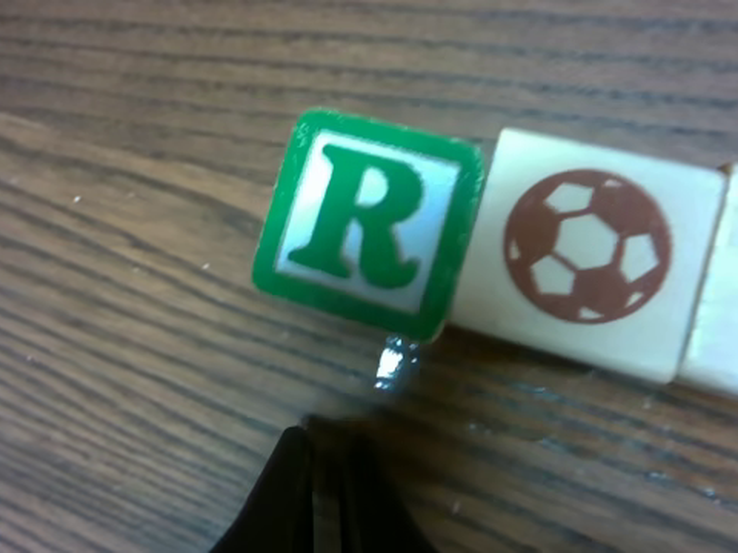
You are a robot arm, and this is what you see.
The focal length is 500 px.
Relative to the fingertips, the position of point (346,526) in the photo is lower.
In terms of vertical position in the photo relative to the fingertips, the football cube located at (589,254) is further up.
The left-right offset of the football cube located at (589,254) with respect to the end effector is 0.03 m right.
